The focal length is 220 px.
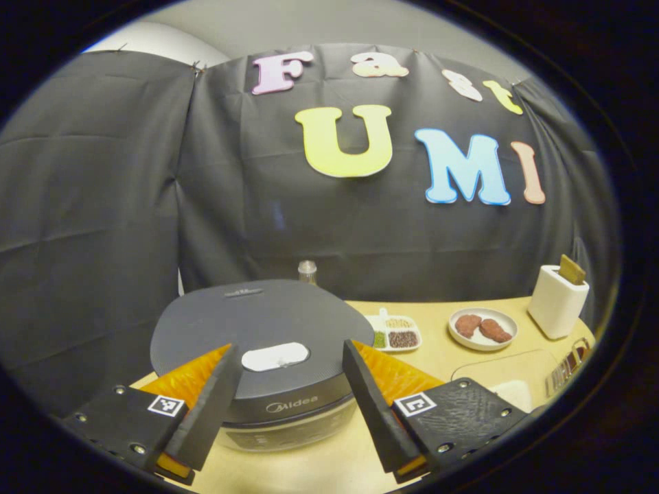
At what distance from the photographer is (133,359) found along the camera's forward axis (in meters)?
0.475

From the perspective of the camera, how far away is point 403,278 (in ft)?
2.302

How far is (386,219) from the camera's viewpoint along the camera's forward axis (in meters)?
0.689

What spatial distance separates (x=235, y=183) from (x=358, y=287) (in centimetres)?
65.2

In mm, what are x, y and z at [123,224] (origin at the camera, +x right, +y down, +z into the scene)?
(-737, -97, 529)

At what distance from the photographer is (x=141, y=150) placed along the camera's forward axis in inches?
22.07

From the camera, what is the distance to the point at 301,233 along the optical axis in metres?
0.745

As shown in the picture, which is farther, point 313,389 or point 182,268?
point 182,268

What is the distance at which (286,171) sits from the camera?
0.732 meters

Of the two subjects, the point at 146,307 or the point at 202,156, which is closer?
the point at 146,307

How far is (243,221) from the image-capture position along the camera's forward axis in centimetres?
79.3

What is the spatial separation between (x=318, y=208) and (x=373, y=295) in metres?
0.383

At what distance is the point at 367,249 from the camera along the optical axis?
0.709 m

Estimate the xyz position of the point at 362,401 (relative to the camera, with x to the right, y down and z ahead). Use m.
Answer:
(0.023, 0.095, 0.091)

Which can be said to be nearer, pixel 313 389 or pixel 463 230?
pixel 313 389

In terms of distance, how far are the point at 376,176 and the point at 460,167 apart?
324 mm

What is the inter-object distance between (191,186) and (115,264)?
50.8cm

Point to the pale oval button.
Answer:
[275, 357]
